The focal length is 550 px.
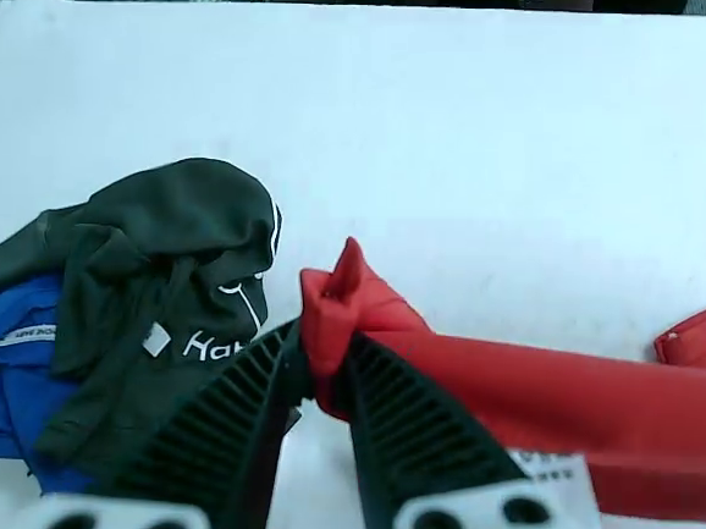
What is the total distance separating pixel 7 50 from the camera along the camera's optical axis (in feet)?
1.771

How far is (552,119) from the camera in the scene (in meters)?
0.443

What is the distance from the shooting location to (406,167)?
435 millimetres

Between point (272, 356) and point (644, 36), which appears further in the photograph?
point (644, 36)

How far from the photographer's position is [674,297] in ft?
1.217

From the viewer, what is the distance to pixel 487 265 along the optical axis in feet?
1.289

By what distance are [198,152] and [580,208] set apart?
306mm

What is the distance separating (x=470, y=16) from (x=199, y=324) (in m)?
0.365

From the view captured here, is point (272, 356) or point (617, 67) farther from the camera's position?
point (617, 67)

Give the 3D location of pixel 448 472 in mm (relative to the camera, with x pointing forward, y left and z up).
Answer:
(86, -15, -32)

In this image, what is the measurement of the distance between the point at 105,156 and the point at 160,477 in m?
0.442

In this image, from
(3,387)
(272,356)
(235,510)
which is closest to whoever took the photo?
(235,510)

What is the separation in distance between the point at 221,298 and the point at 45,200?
21.3 centimetres

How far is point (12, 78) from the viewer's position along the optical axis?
0.522 m

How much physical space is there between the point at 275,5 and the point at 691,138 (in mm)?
381

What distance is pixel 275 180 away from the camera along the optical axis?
441mm

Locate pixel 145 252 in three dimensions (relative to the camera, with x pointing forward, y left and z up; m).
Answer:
(0.341, 0.128, 0.008)

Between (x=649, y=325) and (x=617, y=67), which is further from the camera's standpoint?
(x=617, y=67)

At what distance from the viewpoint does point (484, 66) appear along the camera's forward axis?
0.473 m

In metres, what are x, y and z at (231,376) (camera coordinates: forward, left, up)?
(0.111, 0.024, -0.023)

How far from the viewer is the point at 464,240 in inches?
15.86

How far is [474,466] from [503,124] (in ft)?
1.312

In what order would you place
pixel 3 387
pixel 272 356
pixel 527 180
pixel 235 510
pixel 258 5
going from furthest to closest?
pixel 258 5 → pixel 527 180 → pixel 3 387 → pixel 272 356 → pixel 235 510
